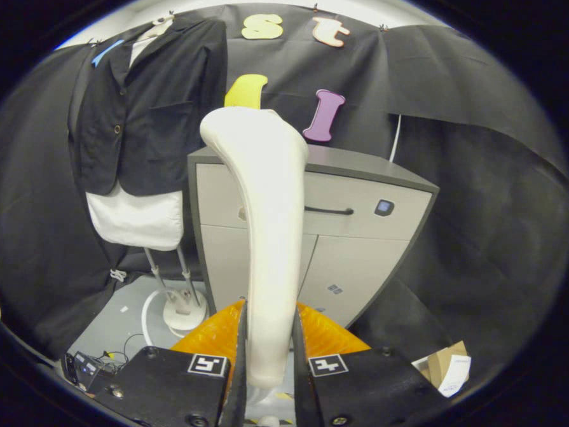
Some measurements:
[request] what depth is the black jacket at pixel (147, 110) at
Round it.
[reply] 34 cm.
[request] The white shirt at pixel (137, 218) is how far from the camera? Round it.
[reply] 43 cm.
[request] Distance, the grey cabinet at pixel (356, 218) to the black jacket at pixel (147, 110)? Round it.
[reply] 56 cm.
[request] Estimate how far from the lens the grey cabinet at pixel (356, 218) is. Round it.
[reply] 41 cm.
